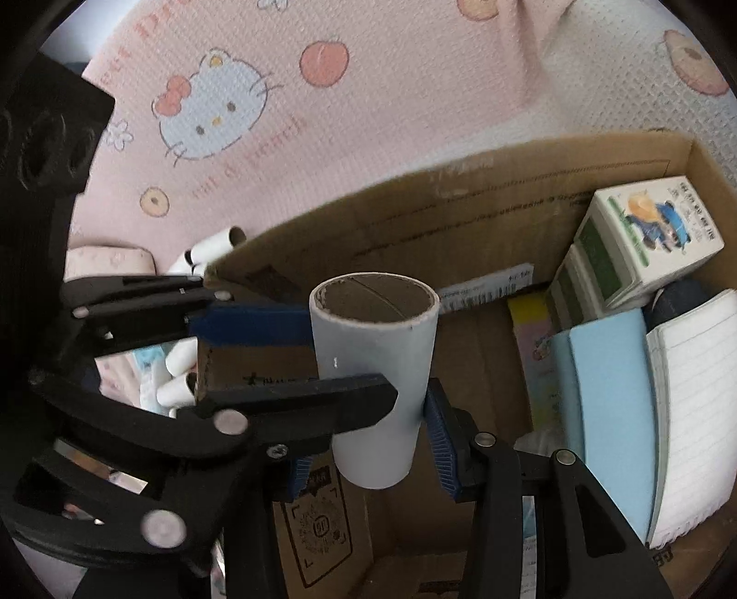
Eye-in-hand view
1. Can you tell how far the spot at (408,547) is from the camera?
19.6cm
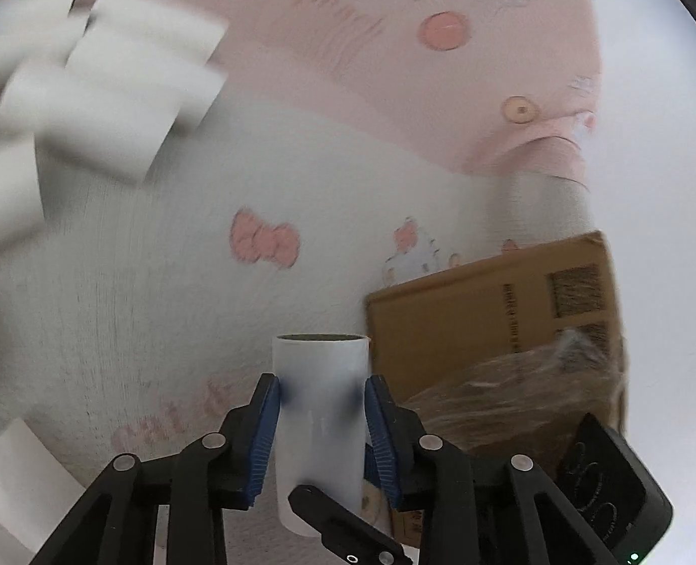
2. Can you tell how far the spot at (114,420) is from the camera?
10.3cm
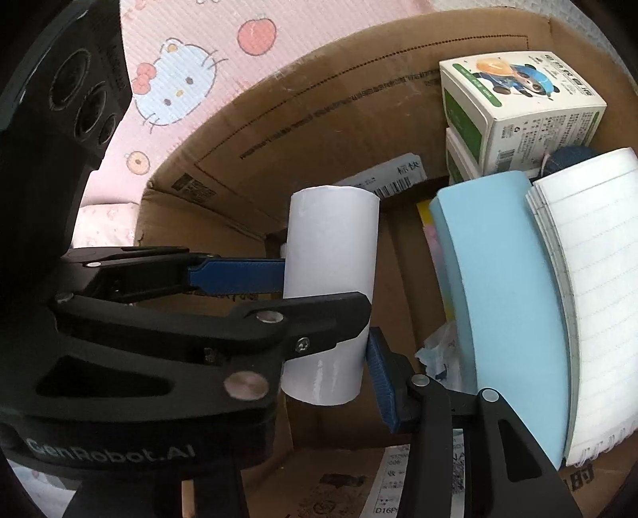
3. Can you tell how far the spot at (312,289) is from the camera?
5.9cm
